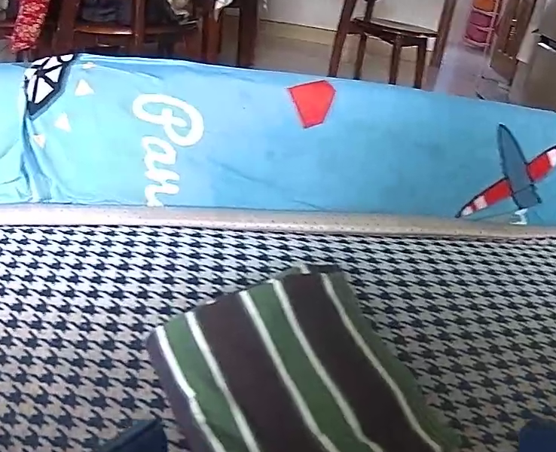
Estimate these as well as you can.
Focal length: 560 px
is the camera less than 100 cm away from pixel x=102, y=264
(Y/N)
Y
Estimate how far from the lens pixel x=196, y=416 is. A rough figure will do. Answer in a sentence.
It's roughly 40 cm from the lens.
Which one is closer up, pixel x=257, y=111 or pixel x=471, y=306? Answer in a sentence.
It's pixel x=471, y=306.
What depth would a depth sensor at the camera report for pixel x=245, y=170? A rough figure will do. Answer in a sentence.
The depth is 69 cm.
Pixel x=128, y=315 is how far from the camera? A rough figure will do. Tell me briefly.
Around 52 cm.
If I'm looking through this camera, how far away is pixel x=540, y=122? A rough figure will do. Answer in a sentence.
It's about 75 cm away.
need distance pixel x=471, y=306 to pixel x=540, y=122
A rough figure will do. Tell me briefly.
~33 cm
